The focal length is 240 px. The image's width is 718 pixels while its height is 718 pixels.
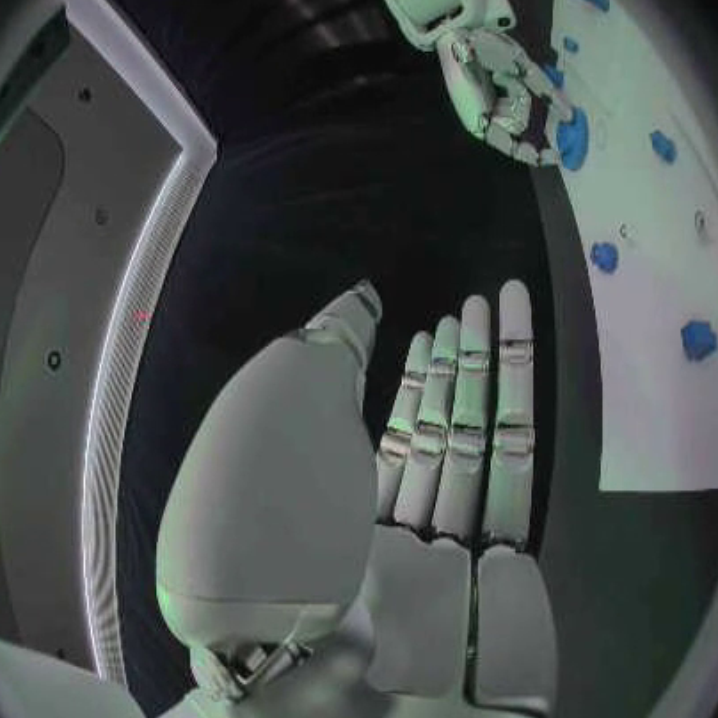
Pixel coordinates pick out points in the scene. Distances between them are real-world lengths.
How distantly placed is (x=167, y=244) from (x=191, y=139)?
59.8 centimetres

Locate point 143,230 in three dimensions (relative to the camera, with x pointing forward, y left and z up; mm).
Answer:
(862, 1090, 564)

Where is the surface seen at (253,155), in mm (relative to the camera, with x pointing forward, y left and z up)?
(1063, 552, 901)

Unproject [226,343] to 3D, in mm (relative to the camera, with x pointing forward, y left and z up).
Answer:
(688, 417, 44)

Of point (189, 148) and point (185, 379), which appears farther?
point (189, 148)

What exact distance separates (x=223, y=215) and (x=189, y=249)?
0.729 ft

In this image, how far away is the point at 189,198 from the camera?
1.070 metres

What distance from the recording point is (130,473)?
66.7 centimetres

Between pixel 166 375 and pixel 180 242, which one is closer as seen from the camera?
pixel 166 375

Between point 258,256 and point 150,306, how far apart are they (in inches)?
27.76

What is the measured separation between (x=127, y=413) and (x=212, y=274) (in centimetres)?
68.1

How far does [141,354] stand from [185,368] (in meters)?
0.456

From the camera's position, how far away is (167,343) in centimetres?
79.3

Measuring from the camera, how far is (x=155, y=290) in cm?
93.1

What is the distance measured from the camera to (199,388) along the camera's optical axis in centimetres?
67.1

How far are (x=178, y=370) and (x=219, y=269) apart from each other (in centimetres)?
34.8

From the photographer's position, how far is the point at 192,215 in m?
1.064

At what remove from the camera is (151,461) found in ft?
2.135

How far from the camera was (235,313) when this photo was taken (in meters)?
0.714

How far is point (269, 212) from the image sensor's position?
0.832 metres
